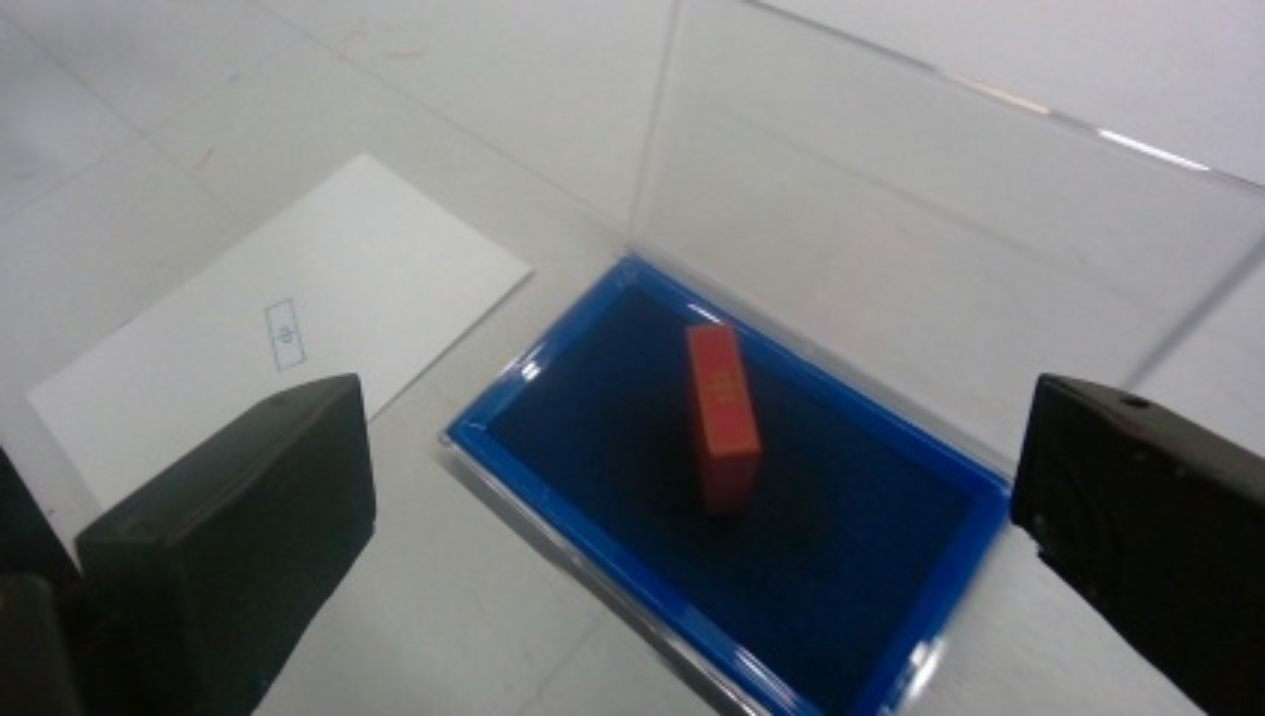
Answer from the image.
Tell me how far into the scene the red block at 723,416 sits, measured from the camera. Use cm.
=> 13.6cm
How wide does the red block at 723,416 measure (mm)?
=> 12mm
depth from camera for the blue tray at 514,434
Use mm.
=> 185mm
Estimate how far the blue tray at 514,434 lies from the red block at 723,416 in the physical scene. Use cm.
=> 7.2cm
